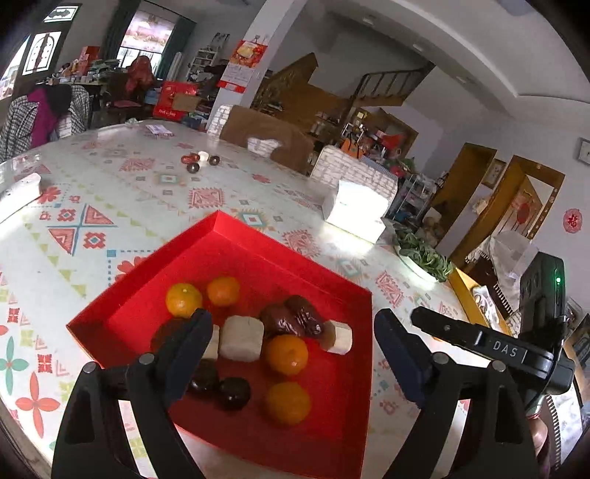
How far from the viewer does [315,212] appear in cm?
51.1

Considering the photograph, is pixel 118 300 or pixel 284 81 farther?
pixel 284 81

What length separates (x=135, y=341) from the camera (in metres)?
0.14

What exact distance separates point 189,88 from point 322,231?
2656 mm

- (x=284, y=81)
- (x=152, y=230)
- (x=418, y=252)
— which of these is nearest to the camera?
(x=152, y=230)

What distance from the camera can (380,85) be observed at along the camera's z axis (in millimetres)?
3582

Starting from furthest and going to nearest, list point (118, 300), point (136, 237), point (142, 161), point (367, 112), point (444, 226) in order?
point (444, 226)
point (367, 112)
point (142, 161)
point (136, 237)
point (118, 300)

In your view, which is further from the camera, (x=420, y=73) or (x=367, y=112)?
(x=420, y=73)

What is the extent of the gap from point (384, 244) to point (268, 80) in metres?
3.41

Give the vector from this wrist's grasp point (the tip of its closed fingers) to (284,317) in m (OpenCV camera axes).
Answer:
(-0.008, 0.028, 0.069)

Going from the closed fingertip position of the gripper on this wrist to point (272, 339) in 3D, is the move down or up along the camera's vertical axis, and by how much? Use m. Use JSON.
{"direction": "down", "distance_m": 0.042}

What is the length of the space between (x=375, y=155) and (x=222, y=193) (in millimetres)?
2910

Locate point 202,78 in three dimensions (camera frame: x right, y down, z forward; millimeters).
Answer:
(-1113, -2075, 2028)

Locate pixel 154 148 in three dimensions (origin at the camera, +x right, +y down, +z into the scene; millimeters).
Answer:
(-341, -244, 440)

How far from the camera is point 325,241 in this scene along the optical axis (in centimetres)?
41.9

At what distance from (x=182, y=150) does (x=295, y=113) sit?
3563 millimetres

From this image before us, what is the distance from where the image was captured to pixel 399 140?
271.7 centimetres

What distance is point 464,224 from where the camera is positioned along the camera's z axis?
245.4 cm

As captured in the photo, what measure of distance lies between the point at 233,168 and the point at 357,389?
529mm

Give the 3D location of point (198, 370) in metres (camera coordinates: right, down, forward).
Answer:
(-0.067, 0.086, 0.133)

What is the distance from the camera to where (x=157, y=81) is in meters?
2.22

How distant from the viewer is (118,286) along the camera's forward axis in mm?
141

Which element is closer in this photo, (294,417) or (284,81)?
(294,417)

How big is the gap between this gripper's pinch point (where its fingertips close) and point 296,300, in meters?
0.10

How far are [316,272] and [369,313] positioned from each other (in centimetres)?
8.3

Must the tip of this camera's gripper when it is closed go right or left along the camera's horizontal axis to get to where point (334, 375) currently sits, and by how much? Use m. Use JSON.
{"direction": "right", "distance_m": 0.041}

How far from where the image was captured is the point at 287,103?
336.3 centimetres
